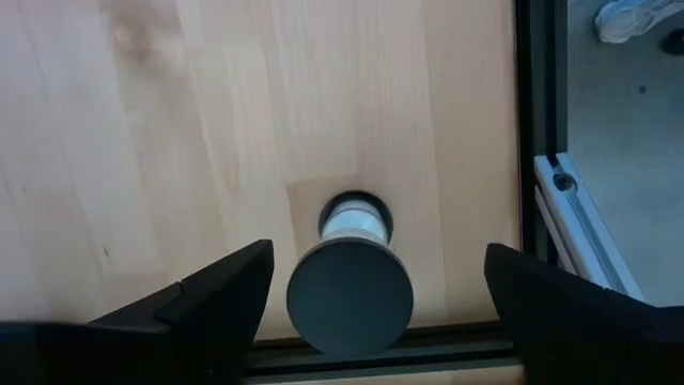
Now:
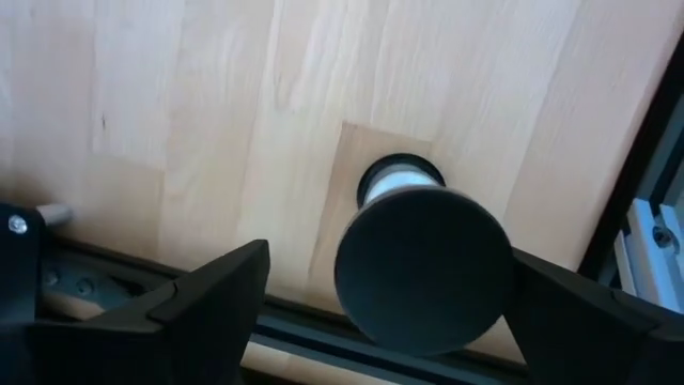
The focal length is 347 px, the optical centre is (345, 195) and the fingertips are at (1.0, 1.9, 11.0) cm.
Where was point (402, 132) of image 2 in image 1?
[332, 175]
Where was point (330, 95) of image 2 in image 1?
[267, 169]
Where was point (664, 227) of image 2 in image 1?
[562, 173]
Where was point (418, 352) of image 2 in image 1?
[361, 350]
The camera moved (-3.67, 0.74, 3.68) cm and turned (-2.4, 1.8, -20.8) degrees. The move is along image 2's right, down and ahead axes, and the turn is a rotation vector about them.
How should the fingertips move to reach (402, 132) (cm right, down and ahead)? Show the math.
In image 1: (332, 175)
Lens distortion: small
With the camera's turn undone = (332, 175) rotated by (2.4, -1.8, 20.8) degrees = (332, 155)
Parallax in x = 332 - 402 = -70 px
Pixels from centre = 332 - 345 = -13 px
Depth = (focal length * move right - pixels from centre * move ahead) / parallax = (347 * (-3.67) - (-13) * 3.68) / (-70) = (-1273.49 - (-47.84)) / (-70) = -1225.65 / (-70) = 17.5 cm
Right of the camera = (x - centre x) * depth / focal length = (402 - 345) * 17.5 / 347 = 2.9 cm
Down from the camera = (y - centre y) * depth / focal length = (132 - 195) * 17.5 / 347 = -3.2 cm
From the fingertips = (right, down, depth) - fingertips = (2.9, -3.2, 17.5) - (1.0, 1.9, 11.0) = (1.9, -5.1, 6.5) cm
Between the fingers? no
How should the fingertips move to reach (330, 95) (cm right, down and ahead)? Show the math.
In image 1: (267, 169)
Lens distortion: small
With the camera's turn undone = (267, 169) rotated by (2.4, -1.8, 20.8) degrees = (272, 126)
Parallax in x = 272 - 330 = -58 px
Pixels from centre = 272 - 345 = -73 px
Depth = (focal length * move right - pixels from centre * move ahead) / parallax = (347 * (-3.67) - (-73) * 3.68) / (-58) = (-1273.49 - (-268.64)) / (-58) = -1004.85 / (-58) = 17.3 cm
Right of the camera = (x - centre x) * depth / focal length = (330 - 345) * 17.3 / 347 = -0.7 cm
Down from the camera = (y - centre y) * depth / focal length = (95 - 195) * 17.3 / 347 = -5.0 cm
From the fingertips = (right, down, depth) - fingertips = (-0.7, -5.0, 17.3) - (1.0, 1.9, 11.0) = (-1.7, -6.9, 6.3) cm
Between the fingers? no
